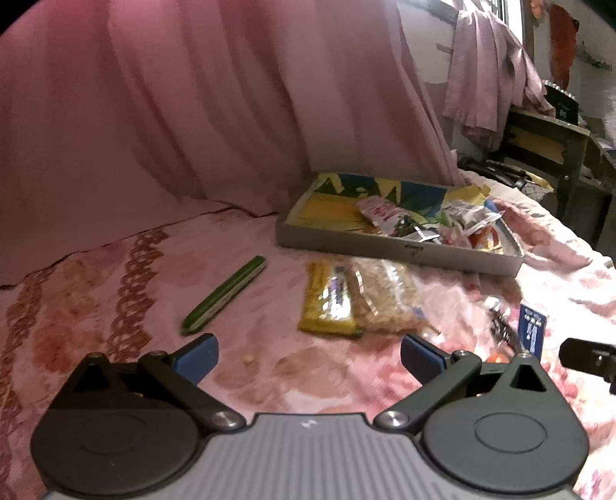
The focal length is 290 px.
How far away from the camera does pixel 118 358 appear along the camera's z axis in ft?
0.676

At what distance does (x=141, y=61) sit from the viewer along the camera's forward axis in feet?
1.007

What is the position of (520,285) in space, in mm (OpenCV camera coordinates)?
(309, 29, 337)

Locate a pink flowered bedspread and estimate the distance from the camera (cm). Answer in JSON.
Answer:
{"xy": [116, 269], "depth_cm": 30.6}

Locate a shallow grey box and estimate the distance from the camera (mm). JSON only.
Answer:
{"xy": [400, 252], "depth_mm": 357}

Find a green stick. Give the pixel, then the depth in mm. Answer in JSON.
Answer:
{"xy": [225, 294], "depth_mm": 284}

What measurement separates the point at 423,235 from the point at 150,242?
1.266 ft

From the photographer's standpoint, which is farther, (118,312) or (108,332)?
(118,312)

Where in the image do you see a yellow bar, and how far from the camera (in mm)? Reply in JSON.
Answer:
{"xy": [327, 300], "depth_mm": 284}

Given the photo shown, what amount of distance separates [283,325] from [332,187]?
380 millimetres

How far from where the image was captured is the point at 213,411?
0.204ft

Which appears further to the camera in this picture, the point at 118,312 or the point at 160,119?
the point at 160,119

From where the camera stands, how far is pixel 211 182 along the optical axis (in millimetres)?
489

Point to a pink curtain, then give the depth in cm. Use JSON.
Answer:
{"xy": [193, 96], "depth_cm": 39.3}

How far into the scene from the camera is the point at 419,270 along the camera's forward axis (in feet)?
1.153

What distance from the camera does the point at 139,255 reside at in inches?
13.25

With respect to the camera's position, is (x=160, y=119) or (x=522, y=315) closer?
(x=522, y=315)

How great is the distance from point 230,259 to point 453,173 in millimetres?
475

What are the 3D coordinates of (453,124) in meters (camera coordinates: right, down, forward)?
(0.453, -0.448, 0.741)

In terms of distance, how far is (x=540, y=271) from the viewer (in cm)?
36.1

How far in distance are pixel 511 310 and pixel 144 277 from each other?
1.510 ft

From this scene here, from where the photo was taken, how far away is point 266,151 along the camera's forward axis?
53.1 centimetres
